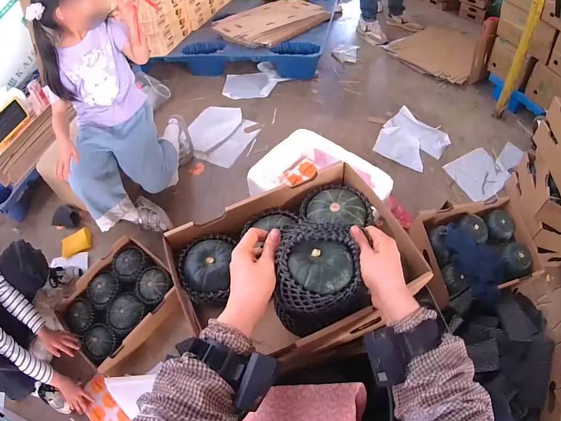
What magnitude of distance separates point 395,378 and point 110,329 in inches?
29.66

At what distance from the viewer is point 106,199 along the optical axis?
86.5 cm

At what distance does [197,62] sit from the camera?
1391mm

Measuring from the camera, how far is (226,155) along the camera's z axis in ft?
3.879

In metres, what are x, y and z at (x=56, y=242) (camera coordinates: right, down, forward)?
(-0.847, 0.127, 1.030)

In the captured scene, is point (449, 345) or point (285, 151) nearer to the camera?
point (449, 345)

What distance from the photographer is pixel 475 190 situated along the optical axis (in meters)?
1.051

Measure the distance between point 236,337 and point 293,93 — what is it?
1284 millimetres

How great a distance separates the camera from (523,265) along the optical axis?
27.63 inches

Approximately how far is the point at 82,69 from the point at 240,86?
0.823 meters

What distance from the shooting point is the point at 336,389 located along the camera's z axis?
0.391m

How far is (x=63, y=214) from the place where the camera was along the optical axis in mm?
1010

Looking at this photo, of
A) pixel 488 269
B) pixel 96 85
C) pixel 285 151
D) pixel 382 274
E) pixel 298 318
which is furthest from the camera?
pixel 285 151

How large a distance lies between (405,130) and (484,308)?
0.815 m

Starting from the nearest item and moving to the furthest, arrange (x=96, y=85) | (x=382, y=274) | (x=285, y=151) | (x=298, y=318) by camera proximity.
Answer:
(x=382, y=274)
(x=298, y=318)
(x=96, y=85)
(x=285, y=151)

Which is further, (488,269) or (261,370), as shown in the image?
(488,269)

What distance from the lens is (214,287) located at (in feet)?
1.588

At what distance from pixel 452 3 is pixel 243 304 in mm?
3072

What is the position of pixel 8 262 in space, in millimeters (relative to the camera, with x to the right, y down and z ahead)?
(-711, 145, 633)

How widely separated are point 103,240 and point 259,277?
82.5 cm

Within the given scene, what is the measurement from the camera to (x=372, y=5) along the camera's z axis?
5.351 feet

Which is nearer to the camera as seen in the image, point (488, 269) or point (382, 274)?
point (382, 274)

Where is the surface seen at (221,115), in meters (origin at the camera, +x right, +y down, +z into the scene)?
(-0.237, -0.382, 1.271)
